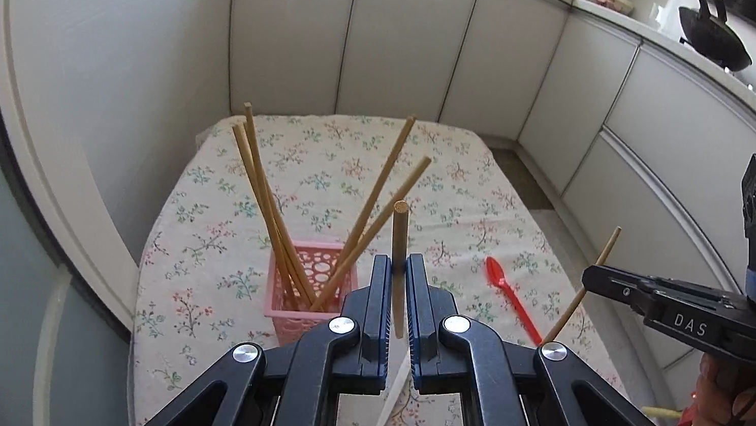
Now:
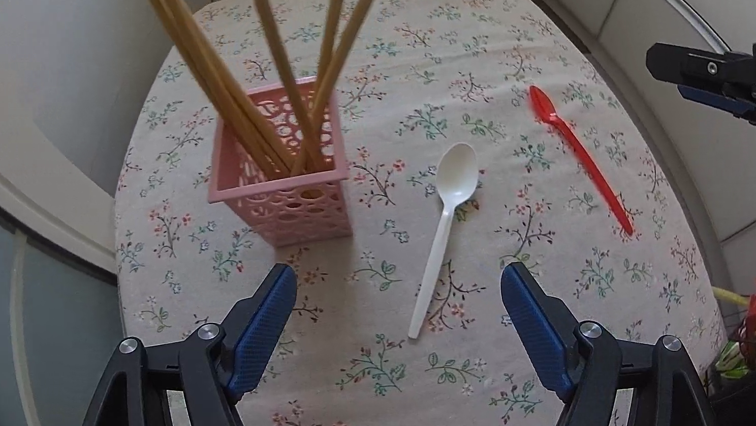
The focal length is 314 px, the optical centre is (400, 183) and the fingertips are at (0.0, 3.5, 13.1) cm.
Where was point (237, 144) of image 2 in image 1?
[277, 277]
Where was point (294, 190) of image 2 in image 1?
[320, 319]
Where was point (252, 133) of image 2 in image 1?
[291, 273]
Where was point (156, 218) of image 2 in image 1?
[179, 300]
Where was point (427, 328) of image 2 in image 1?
[390, 423]
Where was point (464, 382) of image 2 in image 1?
out of view
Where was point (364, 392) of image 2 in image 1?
out of view
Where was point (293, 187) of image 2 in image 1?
[321, 318]
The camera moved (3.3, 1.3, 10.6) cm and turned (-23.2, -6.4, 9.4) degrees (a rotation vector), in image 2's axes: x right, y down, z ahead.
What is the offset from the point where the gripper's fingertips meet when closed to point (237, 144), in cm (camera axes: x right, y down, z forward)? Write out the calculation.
Same point in image 1: (277, 277)
Lens distortion: too large to triangulate
Depth ≈ 18.6 cm
Right of the camera ≈ -10.8 cm
Down from the camera ≈ -2.5 cm
Offset = (right, down, depth) − fingertips = (-10.8, -2.5, 18.6) − (0.0, 3.5, 13.1) = (-10.8, -6.0, 5.5) cm
Is that point where the fingertips would close? no
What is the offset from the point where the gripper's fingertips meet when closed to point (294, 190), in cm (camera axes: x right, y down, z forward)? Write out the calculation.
Same point in image 1: (320, 319)
Lens distortion: small
With the camera's turn undone = (320, 319) rotated by (23.2, 6.4, -9.4) degrees = (373, 191)
Parallax in x = 373 − 294 = 79 px
Pixels from centre = 373 − 400 = -27 px
Depth = (focal length × move right − pixels from centre × move ahead) ÷ parallax = (314 × 3.3 − (-27) × 10.6) ÷ 79 = (1036.2 − (-286.2)) ÷ 79 = 1322.4 ÷ 79 = 16.7 cm
Right of the camera ≈ -5.9 cm
Down from the camera ≈ 0.4 cm
Offset = (right, down, depth) − fingertips = (-5.9, 0.4, 16.7) − (0.0, 3.5, 13.1) = (-5.9, -3.1, 3.6) cm
Is that point where the fingertips would close? no
